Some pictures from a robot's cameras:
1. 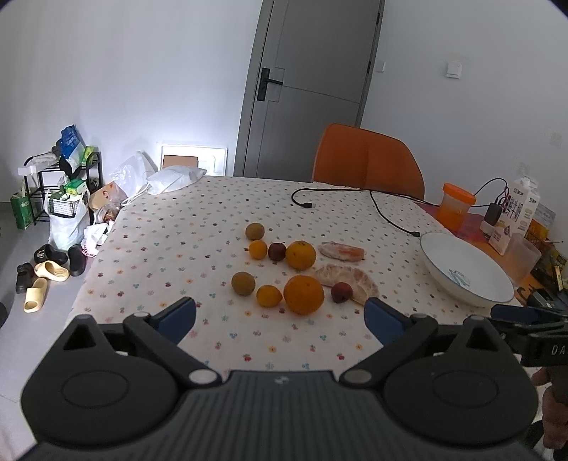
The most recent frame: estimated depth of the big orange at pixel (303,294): 26.8 cm
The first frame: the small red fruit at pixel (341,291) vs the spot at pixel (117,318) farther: the small red fruit at pixel (341,291)
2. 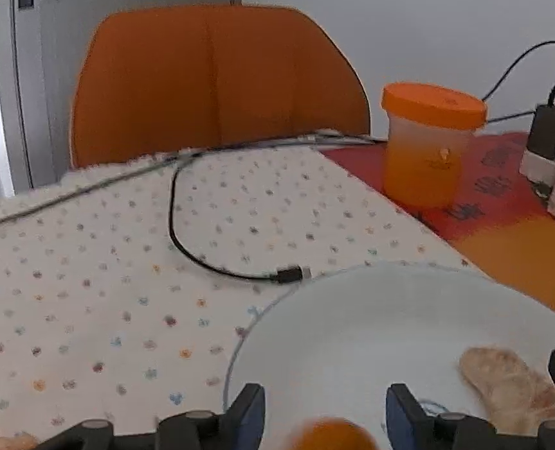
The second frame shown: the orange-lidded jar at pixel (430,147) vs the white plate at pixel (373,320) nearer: the white plate
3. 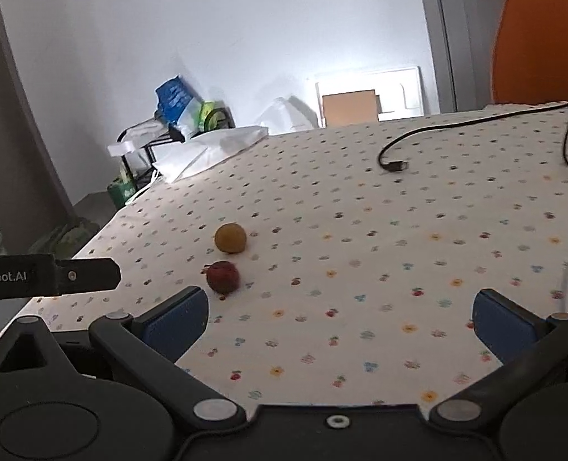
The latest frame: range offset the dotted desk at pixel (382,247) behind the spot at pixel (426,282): 4.5 cm
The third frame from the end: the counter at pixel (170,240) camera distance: 35.4 cm
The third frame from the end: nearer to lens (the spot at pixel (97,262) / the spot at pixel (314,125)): the spot at pixel (97,262)
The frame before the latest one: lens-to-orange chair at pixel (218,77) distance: 75.2 cm
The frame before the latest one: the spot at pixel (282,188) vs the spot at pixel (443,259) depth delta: 11.3 cm
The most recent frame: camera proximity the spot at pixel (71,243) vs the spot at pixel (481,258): the spot at pixel (481,258)
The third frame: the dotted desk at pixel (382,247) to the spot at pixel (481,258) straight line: 7.6 cm
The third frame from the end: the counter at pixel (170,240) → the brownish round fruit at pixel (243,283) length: 14.4 cm
